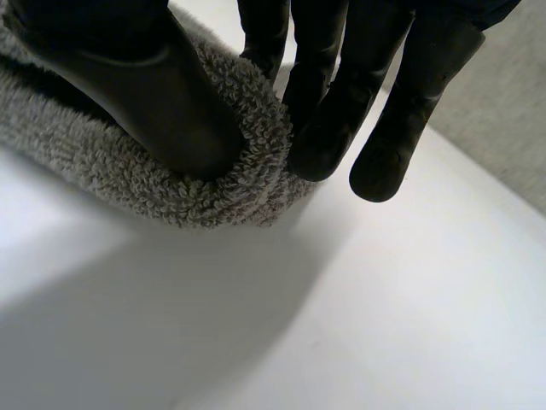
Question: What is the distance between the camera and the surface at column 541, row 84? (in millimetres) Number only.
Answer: 496

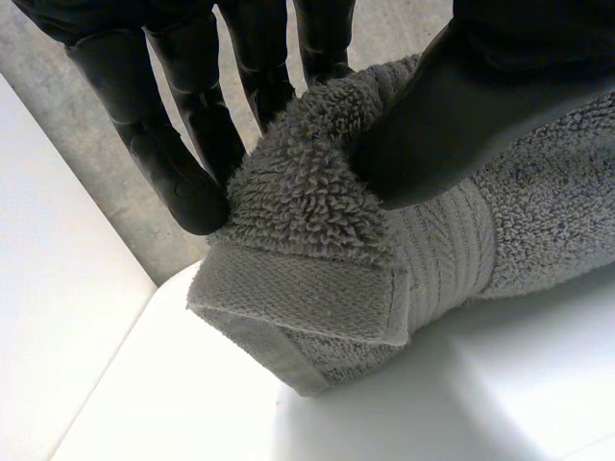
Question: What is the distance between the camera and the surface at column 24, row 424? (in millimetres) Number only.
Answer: 309

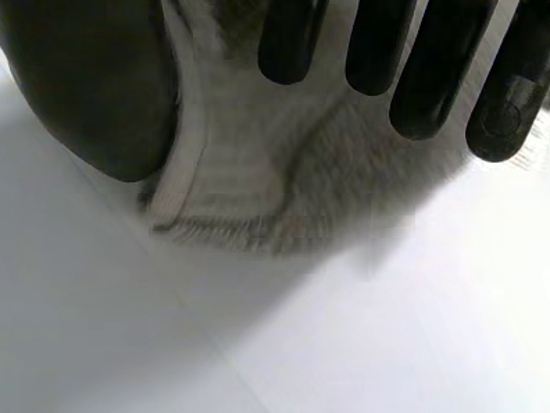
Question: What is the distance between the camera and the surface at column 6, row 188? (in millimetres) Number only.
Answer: 123

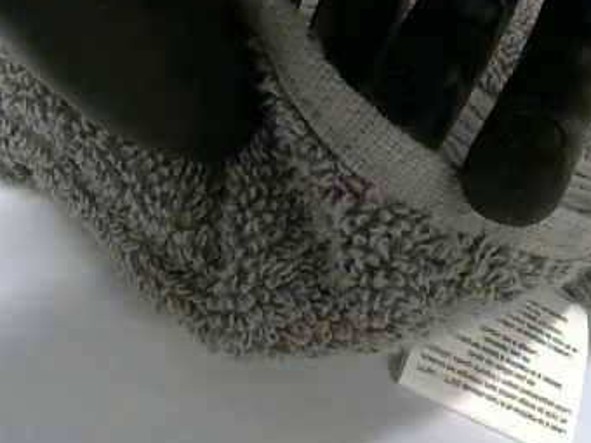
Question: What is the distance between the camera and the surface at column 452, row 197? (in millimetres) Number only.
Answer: 113

